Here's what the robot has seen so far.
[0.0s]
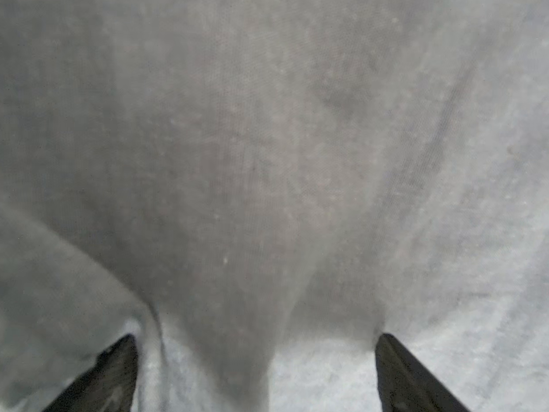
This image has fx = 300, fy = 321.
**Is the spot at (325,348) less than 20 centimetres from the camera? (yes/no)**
Yes.

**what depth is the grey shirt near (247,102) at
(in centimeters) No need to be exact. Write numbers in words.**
Seven centimetres.

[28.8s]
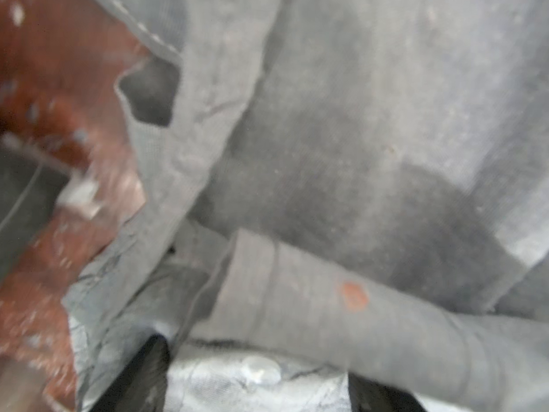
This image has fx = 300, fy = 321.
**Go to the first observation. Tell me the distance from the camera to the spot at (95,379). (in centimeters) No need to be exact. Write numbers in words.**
Seven centimetres.

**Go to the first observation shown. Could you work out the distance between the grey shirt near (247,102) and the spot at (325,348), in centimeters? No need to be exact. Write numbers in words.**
Nine centimetres.

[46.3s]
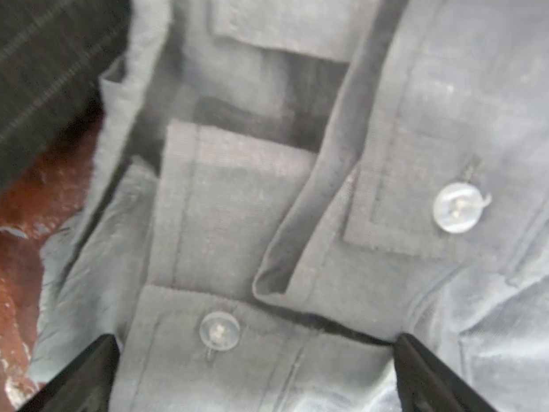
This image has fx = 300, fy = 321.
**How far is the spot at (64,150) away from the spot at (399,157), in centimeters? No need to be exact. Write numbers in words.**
Eleven centimetres.

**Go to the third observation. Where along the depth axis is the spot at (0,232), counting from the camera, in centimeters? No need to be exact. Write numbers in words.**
Ten centimetres.

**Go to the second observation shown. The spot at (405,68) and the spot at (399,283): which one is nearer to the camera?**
The spot at (405,68).

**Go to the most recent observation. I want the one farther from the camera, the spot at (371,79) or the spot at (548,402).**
The spot at (548,402).

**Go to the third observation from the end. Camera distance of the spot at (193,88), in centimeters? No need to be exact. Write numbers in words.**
Seven centimetres.

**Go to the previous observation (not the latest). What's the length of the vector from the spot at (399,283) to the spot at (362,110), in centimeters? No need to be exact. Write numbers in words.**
Five centimetres.

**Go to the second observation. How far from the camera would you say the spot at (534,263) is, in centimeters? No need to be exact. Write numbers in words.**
Eight centimetres.

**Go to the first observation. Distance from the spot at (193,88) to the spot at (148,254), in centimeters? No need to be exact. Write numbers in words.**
Five centimetres.

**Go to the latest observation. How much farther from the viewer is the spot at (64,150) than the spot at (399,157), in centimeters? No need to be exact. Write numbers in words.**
Two centimetres.

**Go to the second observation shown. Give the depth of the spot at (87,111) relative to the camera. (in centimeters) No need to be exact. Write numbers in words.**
Seven centimetres.

